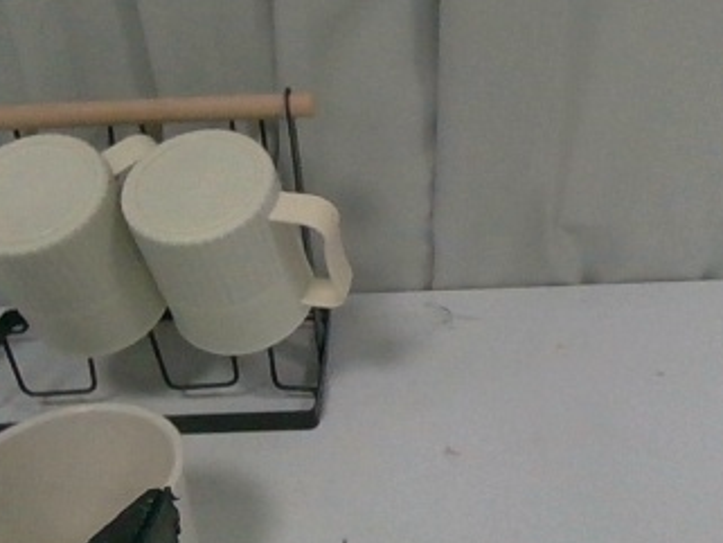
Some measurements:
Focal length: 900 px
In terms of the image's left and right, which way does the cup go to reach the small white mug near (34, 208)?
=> Left
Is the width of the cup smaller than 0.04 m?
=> Nope
